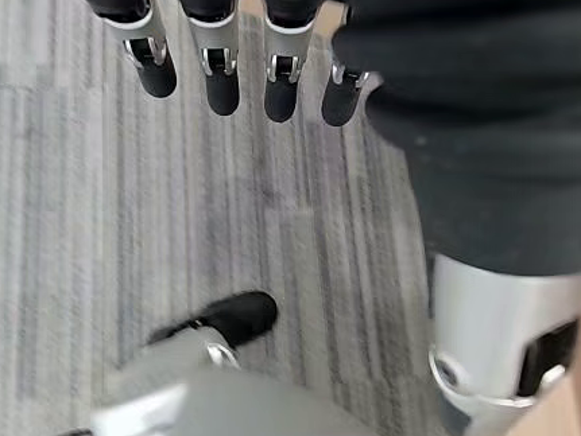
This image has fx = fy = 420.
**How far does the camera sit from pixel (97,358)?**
21.6 in, roughly.

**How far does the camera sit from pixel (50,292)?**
21.7 in, roughly.

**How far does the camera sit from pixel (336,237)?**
25.6 in, roughly.

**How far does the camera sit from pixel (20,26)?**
24.0 in, roughly.

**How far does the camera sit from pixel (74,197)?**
22.9 in, roughly.

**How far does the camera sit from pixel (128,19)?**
4.9 in, roughly.

